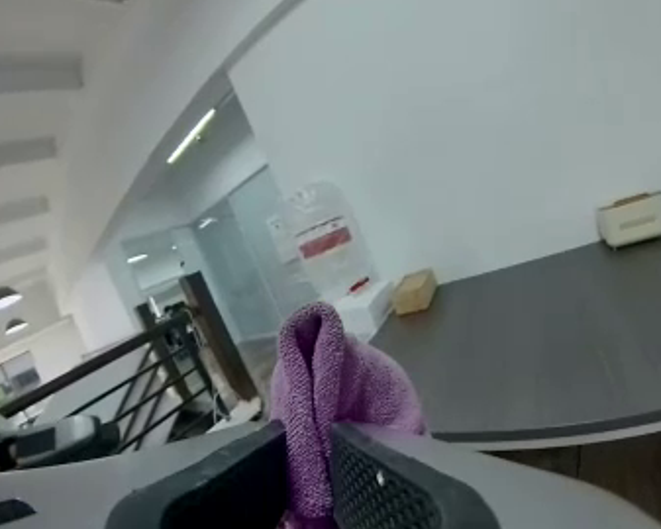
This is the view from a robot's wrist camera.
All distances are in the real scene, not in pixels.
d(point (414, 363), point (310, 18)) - 136.6 centimeters
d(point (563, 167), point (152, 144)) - 223.5 centimeters
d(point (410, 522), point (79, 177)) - 387.7 centimeters
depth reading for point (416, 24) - 89.1 centimeters
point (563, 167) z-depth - 81.8 centimeters
